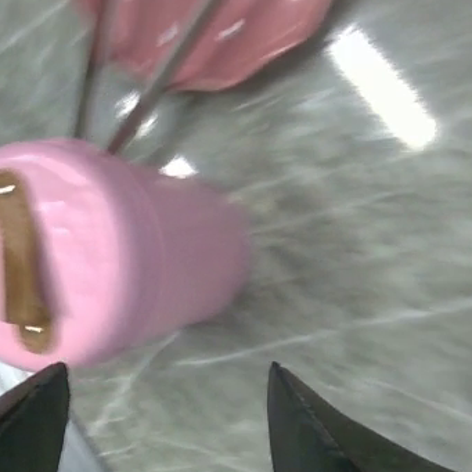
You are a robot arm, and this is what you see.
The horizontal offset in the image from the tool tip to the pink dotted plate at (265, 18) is 5.2 cm right.
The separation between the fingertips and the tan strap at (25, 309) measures 10.6 cm.
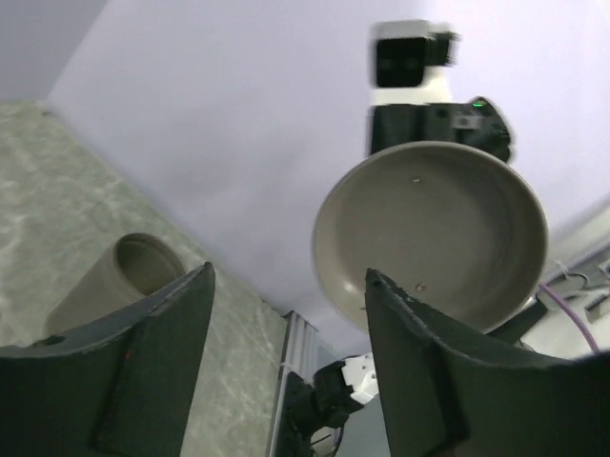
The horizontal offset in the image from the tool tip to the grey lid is 7.4 cm right.
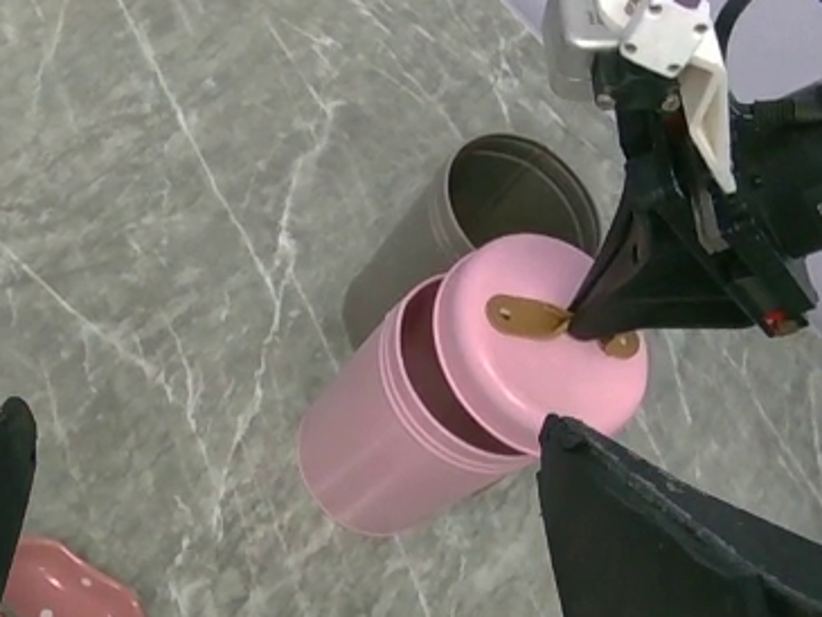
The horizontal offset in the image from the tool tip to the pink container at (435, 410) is 5.9 cm right.
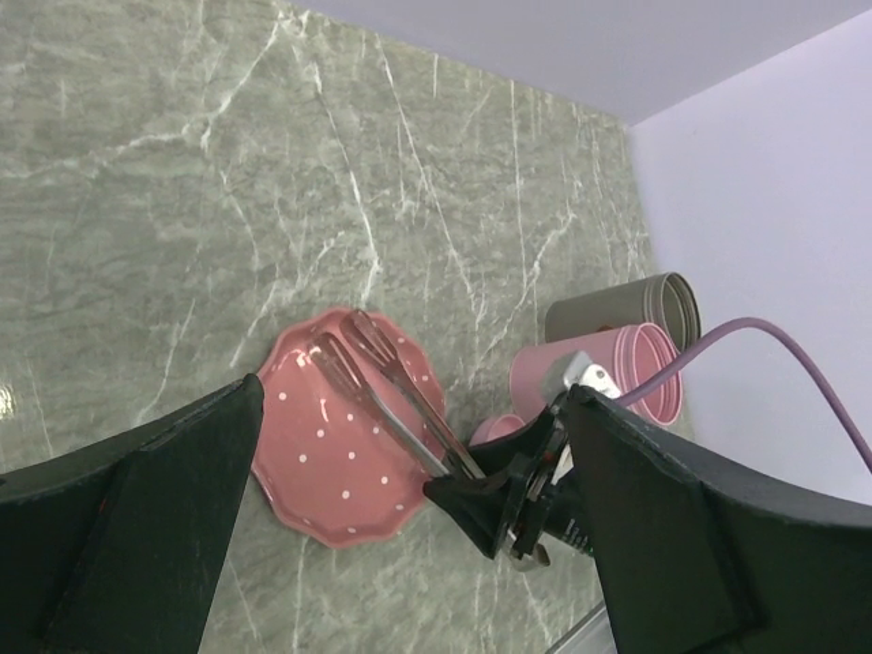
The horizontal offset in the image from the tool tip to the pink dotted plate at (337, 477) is 7.5 cm left.
